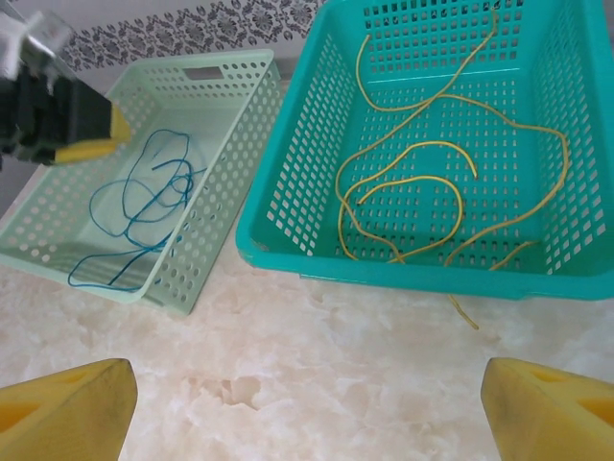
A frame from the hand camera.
At what distance from the camera does the teal basket @ (288,244) appear? Use a full sentence.
Measured from the camera, the teal basket @ (288,244) is 0.337 metres away.
I wonder if the surface at (421,284) is further away from the camera than the surface at (244,230). (Y/N)
N
Are the camera and the surface at (514,85) more than 0.2 metres apart? (Y/N)
Y
What is the depth separation between the surface at (293,20) and the surface at (11,210), the farther of the two? Use a full sentence.
Along the optical axis, the surface at (11,210) is offset behind the surface at (293,20) by 0.089 metres.
Quick sanity check: the surface at (355,115) more than 0.3 metres out from the camera? (Y/N)
Y
In the actual world, the surface at (89,298) is how far from the surface at (421,284)? Use a full sentence.
Measured point to point, the surface at (89,298) and the surface at (421,284) are 0.405 metres apart.
What's the range from the camera to the surface at (89,298)? Use a full sentence.
From where the picture was taken, the surface at (89,298) is about 0.455 metres away.
